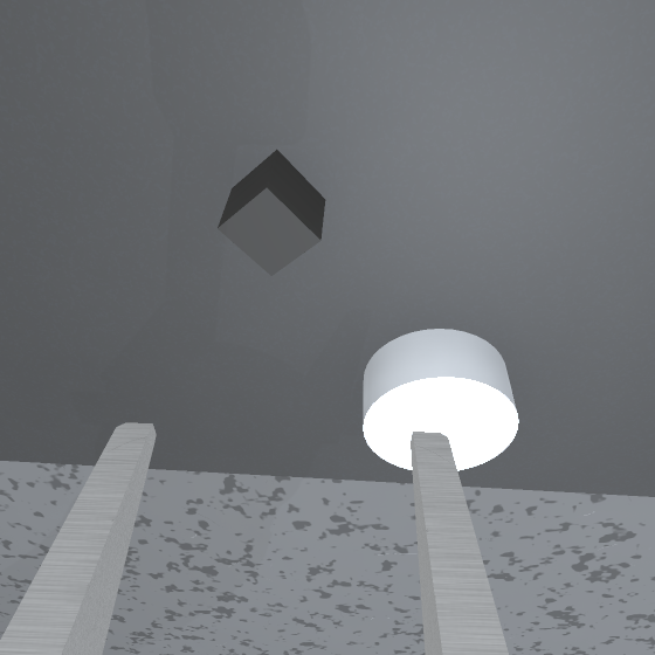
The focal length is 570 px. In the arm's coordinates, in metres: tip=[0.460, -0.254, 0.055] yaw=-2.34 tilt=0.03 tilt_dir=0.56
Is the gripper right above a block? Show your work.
Block: at (274, 214)
Spot straight below the gripper: (311, 223)
Gap right in the image ~ -0.008 m
Gap up in the image ~ 0.016 m
Image right, in the arm's axes = (cos(yaw), sin(yaw)) = (cos(-2.34), sin(-2.34)) = (-0.696, -0.718)
Image up, in the arm's axes = (-sin(yaw), cos(yaw)) = (0.718, -0.696)
Move = gap right * image right + gap up * image up = -0.008 * (-0.696, -0.718) + 0.016 * (0.718, -0.696) = (0.017, -0.005) m
New position = tip + move = (0.460, -0.254) + (0.017, -0.005) = (0.477, -0.259) m
Length of the move = sqrt(0.017**2 + (-0.005)**2) = 0.018 m
Lined up (within 0.02 m)? 0.018 < 0.02, so yes
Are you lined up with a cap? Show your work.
Cap: at (439, 397)
Spot straight below the gripper: (311, 223)
Gap right in the image ~ 0.044 m
Gap up in the image ~ -0.052 m
Image right, in the arm's axes = (cos(yaw), sin(yaw)) = (cos(-2.34), sin(-2.34)) = (-0.696, -0.718)
Image up, in the arm's axes = (-sin(yaw), cos(yaw)) = (0.718, -0.696)
Move = gap right * image right + gap up * image up = 0.044 * (-0.696, -0.718) + (-0.052) * (0.718, -0.696) = (-0.068, 0.005) m
New position = tip + move = (0.460, -0.254) + (-0.068, 0.005) = (0.392, -0.249) m
Length of the move = sqrt((-0.068)**2 + 0.005**2) = 0.068 m
Lined up (within 0.02 m)? 0.068 >= 0.02, so no
